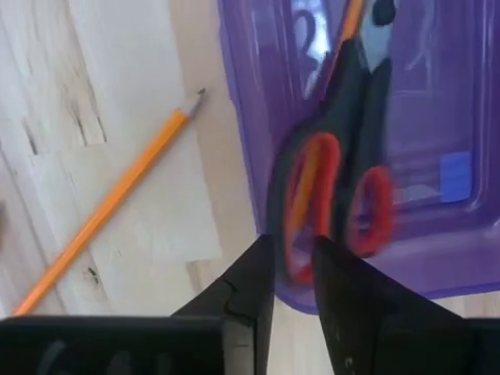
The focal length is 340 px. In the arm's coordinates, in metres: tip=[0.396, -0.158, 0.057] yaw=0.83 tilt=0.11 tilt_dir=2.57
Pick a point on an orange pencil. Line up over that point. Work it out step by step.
Orange pencil: at (352, 16)
Where the gripper would land: (288, 213)
Offset right in the image ≈ 0.028 m
Offset up in the image ≈ 0.081 m
Image right, in the arm's axes = (cos(yaw), sin(yaw)) = (cos(0.83), sin(0.83)) = (0.675, 0.738)
Image up, in the arm's axes = (-sin(yaw), cos(yaw)) = (-0.738, 0.675)
Move = offset right × image right + offset up × image up = 0.028 × (0.675, 0.738) + 0.081 × (-0.738, 0.675) = (-0.041, 0.075) m
Target = tip + move = (0.396, -0.158) + (-0.041, 0.075) = (0.355, -0.083) m
Distance to move = √((-0.041)² + 0.075²) = 0.085 m
Lined up before moving (within 0.02 m)? 0.085 ≥ 0.02, so no
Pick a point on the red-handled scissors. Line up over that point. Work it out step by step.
Red-handled scissors: at (336, 198)
Where the gripper would land: (288, 213)
Offset right in the image ≈ 0.023 m
Offset up in the image ≈ 0.002 m
Image right, in the arm's axes = (cos(yaw), sin(yaw)) = (cos(0.83), sin(0.83)) = (0.675, 0.738)
Image up, in the arm's axes = (-sin(yaw), cos(yaw)) = (-0.738, 0.675)
Move = offset right × image right + offset up × image up = 0.023 × (0.675, 0.738) + 0.002 × (-0.738, 0.675) = (0.014, 0.018) m
Target = tip + move = (0.396, -0.158) + (0.014, 0.018) = (0.410, -0.140) m
Distance to move = √(0.014² + 0.018²) = 0.023 m
Lined up before moving (within 0.02 m)? 0.023 ≥ 0.02, so no
